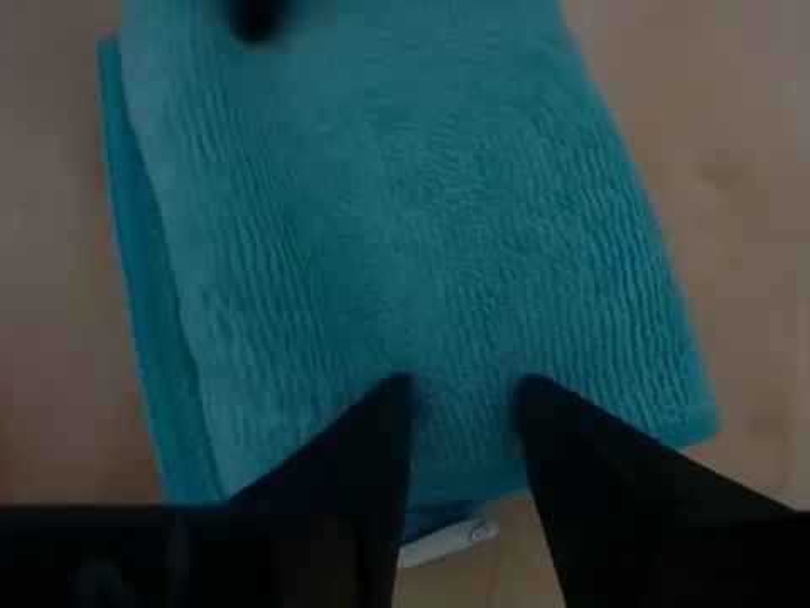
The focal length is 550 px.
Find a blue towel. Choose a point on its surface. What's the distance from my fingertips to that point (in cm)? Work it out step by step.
Where the fingertips would meet: pixel (473, 405), depth ~ 11.0 cm
Blue towel: pixel (387, 220), depth ~ 11.2 cm
Forward = object depth - fingertip depth = 11.2 - 11.0 = 0.2 cm
Right of the fingertips ~ -1.7 cm
Down from the fingertips ~ -3.7 cm
Distance = sqrt(forward**2 + right**2 + down**2) = sqrt(0.2**2 + (-1.7)**2 + (-3.7)**2) = 4.1 cm
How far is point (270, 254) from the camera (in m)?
0.10
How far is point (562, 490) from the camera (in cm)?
8.2
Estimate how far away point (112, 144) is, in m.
0.11
